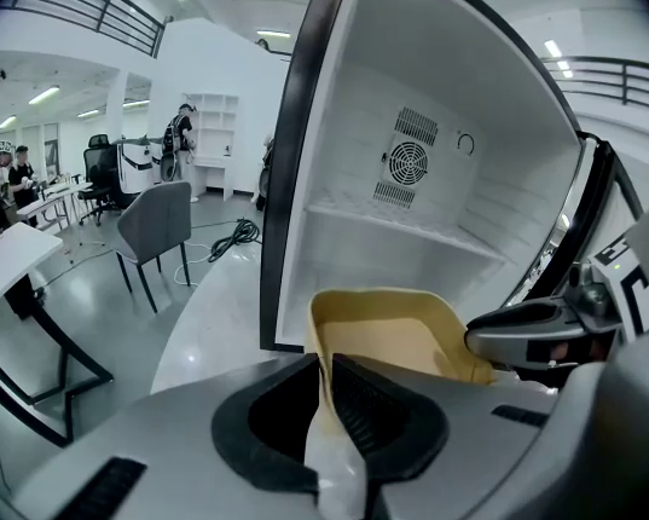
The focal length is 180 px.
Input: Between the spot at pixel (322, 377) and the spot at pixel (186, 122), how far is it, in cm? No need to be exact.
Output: They're about 392cm apart.
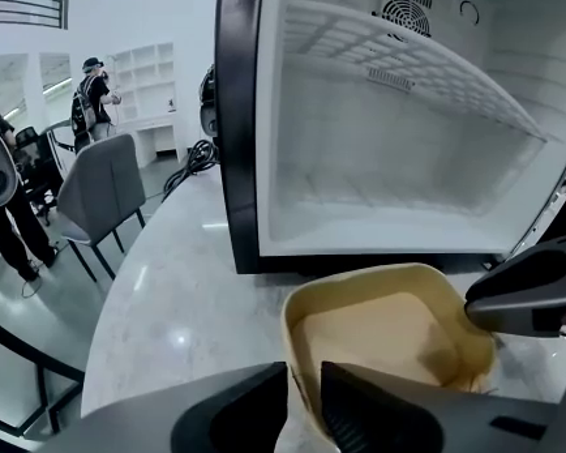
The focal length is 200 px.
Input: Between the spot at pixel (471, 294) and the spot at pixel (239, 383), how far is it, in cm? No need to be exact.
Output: They're about 20cm apart.
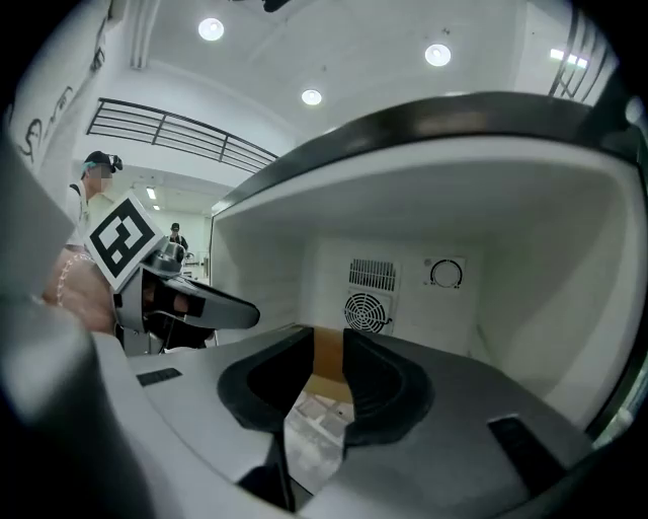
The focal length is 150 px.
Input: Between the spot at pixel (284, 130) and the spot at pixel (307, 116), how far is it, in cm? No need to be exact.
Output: They're about 83cm apart.
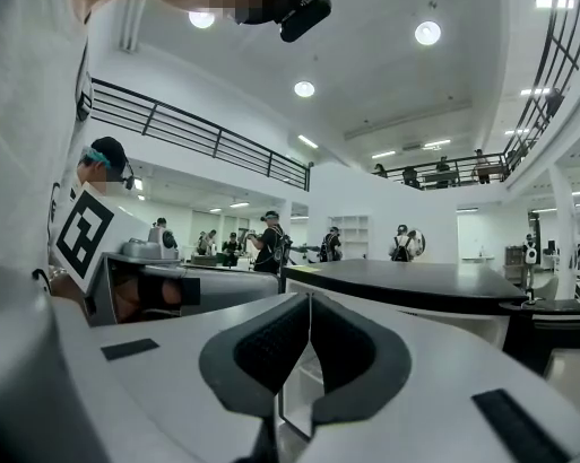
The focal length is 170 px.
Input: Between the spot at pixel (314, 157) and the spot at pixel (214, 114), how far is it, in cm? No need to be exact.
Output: They're about 374cm apart.
